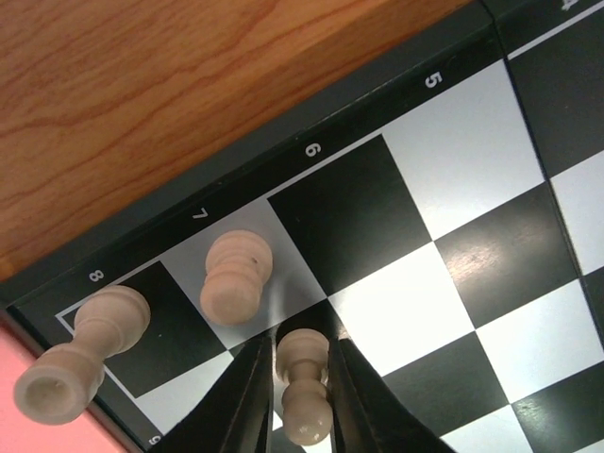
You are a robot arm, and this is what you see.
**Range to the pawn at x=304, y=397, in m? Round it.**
0.08 m or so.

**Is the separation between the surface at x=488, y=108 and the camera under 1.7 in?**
No

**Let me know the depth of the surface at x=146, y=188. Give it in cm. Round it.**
Approximately 10 cm.

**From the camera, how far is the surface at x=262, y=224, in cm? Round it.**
9 cm or so.

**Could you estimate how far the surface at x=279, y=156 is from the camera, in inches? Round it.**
It's roughly 3 in from the lens.

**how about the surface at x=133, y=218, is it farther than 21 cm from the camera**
No

